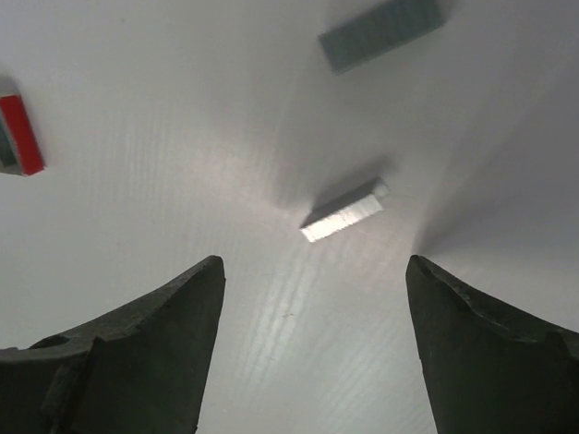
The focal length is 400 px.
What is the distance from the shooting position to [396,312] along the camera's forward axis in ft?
0.552

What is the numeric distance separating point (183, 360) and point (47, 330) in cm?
24.6

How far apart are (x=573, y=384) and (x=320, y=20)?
114 mm

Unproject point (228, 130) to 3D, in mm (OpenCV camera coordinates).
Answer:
(-23, -33, 155)

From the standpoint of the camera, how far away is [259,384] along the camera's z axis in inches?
9.16

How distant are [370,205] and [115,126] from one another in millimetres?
114

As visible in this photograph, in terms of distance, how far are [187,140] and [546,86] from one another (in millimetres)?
128

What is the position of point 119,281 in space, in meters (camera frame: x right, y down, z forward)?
(-0.096, 0.036, 0.232)

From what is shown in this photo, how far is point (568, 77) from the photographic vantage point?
0.343 feet

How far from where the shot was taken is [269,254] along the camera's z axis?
17.9 centimetres

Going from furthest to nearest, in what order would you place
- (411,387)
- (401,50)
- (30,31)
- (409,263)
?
(411,387) → (30,31) → (409,263) → (401,50)

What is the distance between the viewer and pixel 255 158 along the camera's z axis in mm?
156

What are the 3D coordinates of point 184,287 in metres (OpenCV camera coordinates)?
(-0.028, 0.019, 0.108)

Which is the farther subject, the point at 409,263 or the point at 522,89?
the point at 409,263

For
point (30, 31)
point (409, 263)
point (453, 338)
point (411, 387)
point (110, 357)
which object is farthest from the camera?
point (411, 387)

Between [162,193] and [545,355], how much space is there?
16.2 centimetres

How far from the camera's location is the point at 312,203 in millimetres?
157

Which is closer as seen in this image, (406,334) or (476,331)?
(476,331)

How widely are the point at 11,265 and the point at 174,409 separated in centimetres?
22.7

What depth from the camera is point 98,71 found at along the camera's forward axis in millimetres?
164

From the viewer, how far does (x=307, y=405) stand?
0.743 feet

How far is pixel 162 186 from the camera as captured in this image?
0.183 metres

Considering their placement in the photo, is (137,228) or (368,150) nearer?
(368,150)
